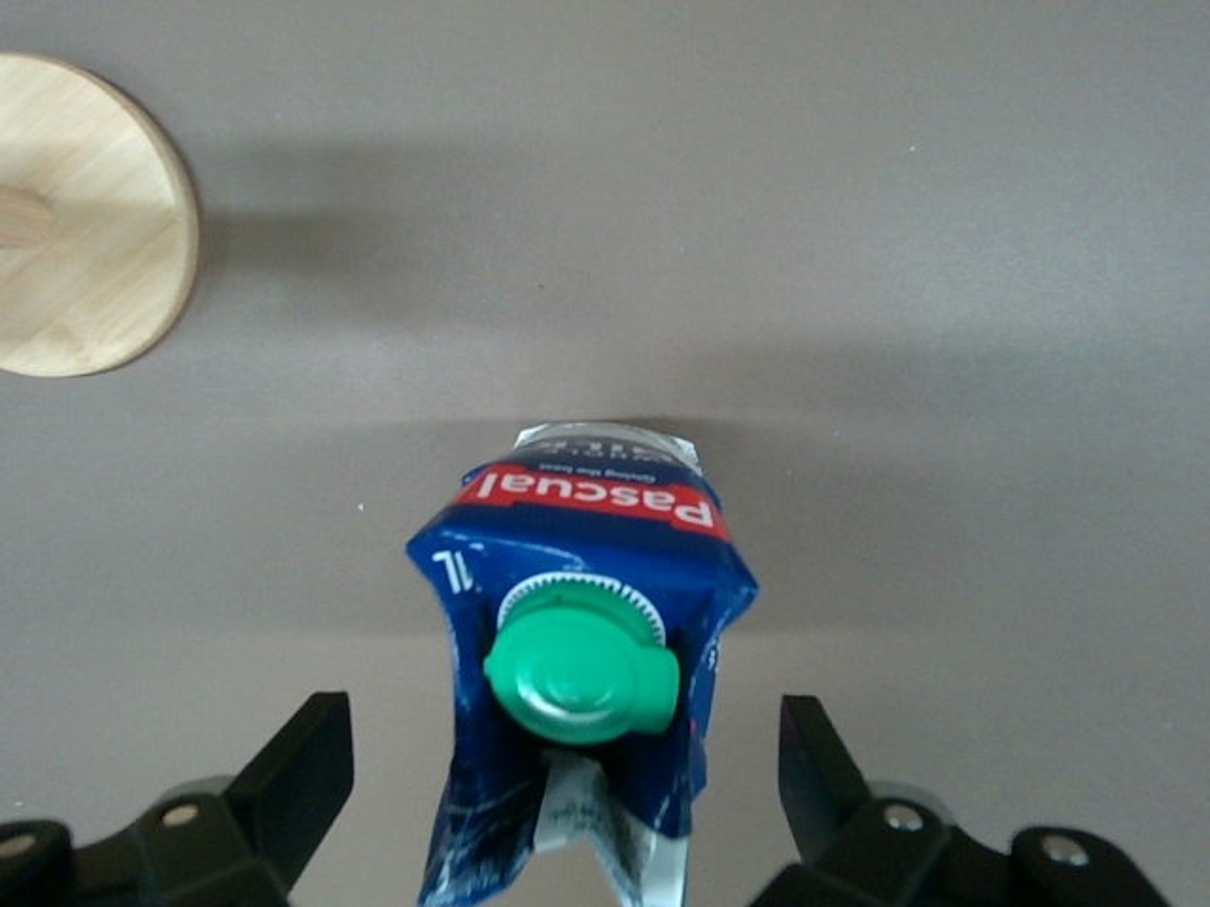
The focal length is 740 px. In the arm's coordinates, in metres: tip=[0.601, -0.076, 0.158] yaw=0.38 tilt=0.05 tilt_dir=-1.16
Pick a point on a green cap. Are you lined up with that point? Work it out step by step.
Green cap: pixel (577, 666)
Spot straight below the gripper: (565, 738)
Error right in the picture ≈ 0.006 m
Error up in the picture ≈ 0.030 m
Picture right, in the arm's axes = (cos(yaw), sin(yaw)) = (cos(0.38), sin(0.38)) = (0.929, 0.371)
Picture up, in the arm's axes = (-sin(yaw), cos(yaw)) = (-0.371, 0.929)
Move = error right × picture right + error up × picture up = 0.006 × (0.929, 0.371) + 0.030 × (-0.371, 0.929) = (-0.006, 0.030) m
Goal = tip + move = (0.601, -0.076) + (-0.006, 0.030) = (0.595, -0.046) m
Length of the move = √((-0.006)² + 0.030²) = 0.031 m
Lined up (within 0.02 m)? 0.031 ≥ 0.02, so no
